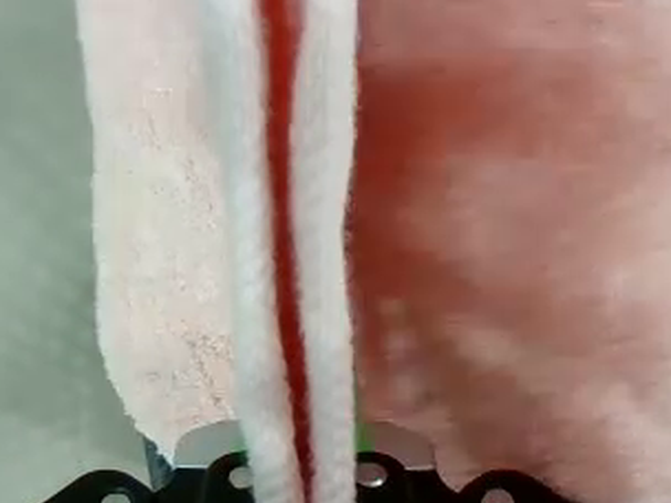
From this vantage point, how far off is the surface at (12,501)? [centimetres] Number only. 55.3
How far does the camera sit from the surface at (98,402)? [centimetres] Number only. 55.3
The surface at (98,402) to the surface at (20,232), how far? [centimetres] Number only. 14.2
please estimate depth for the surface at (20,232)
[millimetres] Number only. 487
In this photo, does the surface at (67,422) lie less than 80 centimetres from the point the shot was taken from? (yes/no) yes
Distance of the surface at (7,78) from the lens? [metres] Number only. 0.449
